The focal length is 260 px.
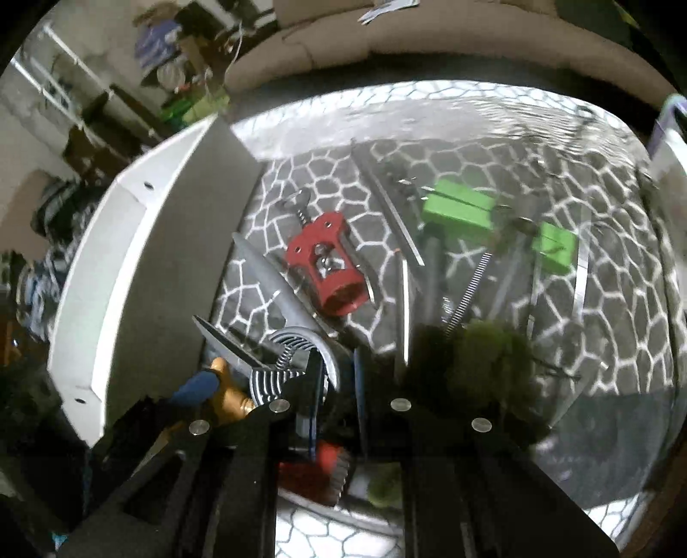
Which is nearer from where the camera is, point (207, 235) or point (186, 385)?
point (186, 385)

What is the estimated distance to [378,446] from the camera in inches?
2.56

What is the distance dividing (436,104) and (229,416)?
382 mm

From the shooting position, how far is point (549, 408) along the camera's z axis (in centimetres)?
11.9

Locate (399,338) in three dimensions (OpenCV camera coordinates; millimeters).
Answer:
(42, 36, 172)

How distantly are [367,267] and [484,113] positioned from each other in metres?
0.235

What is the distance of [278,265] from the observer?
24.2 cm

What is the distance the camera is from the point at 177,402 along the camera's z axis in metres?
0.138

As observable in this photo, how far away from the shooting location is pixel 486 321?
0.401 ft

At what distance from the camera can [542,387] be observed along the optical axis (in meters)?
0.127

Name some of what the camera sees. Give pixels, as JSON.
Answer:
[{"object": "red corkscrew", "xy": [326, 266]}]

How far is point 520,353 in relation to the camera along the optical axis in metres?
0.143

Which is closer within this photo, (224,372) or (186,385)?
(186,385)

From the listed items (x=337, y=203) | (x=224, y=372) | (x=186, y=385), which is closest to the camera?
(x=186, y=385)

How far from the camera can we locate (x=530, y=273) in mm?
157

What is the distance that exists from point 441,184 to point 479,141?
0.100m

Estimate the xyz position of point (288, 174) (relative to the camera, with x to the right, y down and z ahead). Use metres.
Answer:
(-0.058, -0.130, 0.288)

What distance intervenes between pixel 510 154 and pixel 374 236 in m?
0.166
